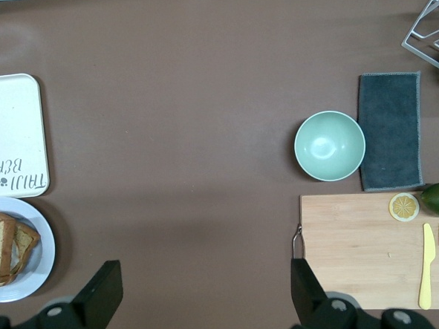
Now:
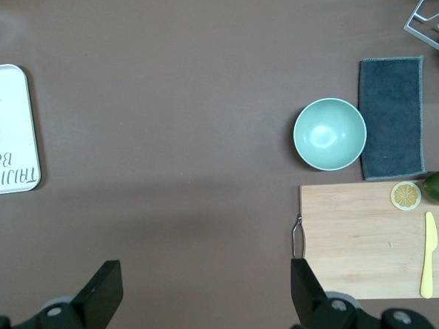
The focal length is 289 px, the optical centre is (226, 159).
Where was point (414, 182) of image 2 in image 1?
[412, 194]
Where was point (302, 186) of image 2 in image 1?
[302, 196]
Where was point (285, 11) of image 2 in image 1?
[287, 27]
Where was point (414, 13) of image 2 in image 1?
[412, 31]
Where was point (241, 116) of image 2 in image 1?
[244, 127]
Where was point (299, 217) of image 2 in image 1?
[299, 226]
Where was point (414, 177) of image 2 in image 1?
[412, 188]
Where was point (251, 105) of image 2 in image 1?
[253, 117]
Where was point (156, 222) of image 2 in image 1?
[159, 229]
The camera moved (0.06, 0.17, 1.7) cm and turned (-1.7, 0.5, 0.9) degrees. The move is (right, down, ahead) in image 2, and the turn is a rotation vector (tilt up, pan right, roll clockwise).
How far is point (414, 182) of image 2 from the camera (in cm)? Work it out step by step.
Match in image 1: (412, 194)
Lens distortion: small
With the camera's turn undone = (412, 194) rotated by (1.7, -0.5, -0.9) degrees = (408, 182)
Shift in x = 408 - 414 = -6 px, too small to triangulate
Estimated depth ≈ 55.9 cm
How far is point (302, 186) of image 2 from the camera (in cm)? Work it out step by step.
Match in image 1: (302, 196)
Lens distortion: small
With the camera's turn undone = (302, 196) rotated by (1.7, -0.5, -0.9) degrees = (300, 186)
Shift in x = 300 - 302 = -2 px, too small to triangulate
Estimated depth ≈ 57.0 cm
